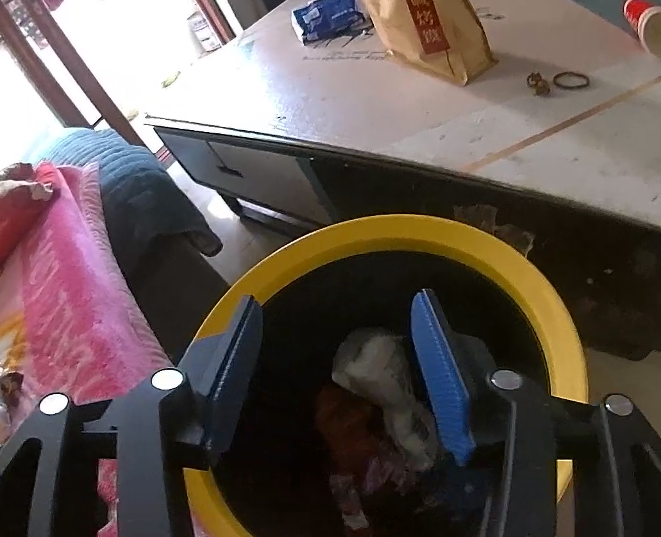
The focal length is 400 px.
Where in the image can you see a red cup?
(653,25)

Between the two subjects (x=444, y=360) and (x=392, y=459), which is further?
(x=392, y=459)

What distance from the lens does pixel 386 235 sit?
0.963 feet

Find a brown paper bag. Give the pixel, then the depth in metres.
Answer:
(415, 3), 0.418 metres

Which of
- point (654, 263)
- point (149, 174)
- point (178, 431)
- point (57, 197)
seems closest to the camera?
point (178, 431)

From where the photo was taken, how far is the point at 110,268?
43.5cm

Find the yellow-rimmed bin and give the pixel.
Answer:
(537, 302)

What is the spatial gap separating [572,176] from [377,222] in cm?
22.3

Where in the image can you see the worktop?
(557,111)

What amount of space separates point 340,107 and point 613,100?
403mm

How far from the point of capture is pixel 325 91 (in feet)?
2.054

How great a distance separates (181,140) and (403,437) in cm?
85.6

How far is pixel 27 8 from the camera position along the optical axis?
0.990 metres

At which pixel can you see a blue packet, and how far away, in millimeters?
(326, 15), 754 millimeters

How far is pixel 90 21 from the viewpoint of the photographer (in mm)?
1677

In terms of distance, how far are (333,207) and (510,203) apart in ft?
1.172

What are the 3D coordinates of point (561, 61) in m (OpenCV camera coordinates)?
(0.337, -0.284, 0.440)

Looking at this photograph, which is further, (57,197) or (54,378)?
(57,197)

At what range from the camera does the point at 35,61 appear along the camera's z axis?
3.618ft

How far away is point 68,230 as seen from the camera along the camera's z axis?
0.434 m

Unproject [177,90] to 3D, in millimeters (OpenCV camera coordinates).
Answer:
(-440, -494, 980)

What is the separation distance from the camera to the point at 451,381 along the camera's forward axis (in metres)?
0.084
